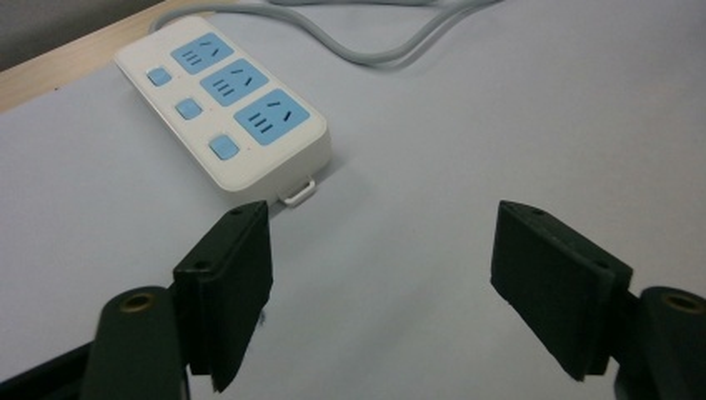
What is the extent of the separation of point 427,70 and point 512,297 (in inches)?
8.66

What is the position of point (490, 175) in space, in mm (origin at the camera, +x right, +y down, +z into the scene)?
(84, -15, 220)

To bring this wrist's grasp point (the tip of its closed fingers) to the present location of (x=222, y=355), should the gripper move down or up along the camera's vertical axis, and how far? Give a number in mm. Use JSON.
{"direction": "down", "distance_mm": 23}

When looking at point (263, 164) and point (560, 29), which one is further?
point (560, 29)

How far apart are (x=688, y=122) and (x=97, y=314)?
374 millimetres

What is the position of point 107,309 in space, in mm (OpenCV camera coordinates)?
(-44, 19, 64)

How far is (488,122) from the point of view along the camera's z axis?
24.4 centimetres

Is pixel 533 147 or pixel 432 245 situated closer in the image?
pixel 432 245

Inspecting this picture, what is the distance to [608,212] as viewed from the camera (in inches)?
8.03

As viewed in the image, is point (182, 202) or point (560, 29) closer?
point (182, 202)

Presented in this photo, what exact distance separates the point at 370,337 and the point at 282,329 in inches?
1.70

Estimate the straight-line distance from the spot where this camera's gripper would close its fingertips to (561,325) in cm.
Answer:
5.5

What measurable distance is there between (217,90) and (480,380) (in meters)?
0.21

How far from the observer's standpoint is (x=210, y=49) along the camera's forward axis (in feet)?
0.81

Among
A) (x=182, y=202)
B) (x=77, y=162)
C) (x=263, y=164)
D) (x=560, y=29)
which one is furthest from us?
(x=560, y=29)

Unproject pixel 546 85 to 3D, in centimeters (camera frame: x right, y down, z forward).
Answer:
(14.2, -8.4, 26.2)

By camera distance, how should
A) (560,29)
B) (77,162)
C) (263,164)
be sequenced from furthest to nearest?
(560,29), (77,162), (263,164)

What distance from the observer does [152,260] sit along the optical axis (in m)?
0.20

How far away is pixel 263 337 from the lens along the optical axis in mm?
174

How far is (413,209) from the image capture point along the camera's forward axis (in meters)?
0.21

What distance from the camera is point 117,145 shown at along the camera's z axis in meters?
0.24

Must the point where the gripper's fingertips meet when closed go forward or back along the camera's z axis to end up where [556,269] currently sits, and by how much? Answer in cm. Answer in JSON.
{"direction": "back", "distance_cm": 3.7}

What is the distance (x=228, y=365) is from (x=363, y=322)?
0.365ft

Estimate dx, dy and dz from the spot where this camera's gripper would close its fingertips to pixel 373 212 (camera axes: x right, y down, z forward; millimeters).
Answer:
(2, 0, 96)

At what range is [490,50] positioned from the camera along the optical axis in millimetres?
285

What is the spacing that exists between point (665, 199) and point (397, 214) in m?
0.16

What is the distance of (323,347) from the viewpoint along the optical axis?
0.17 meters
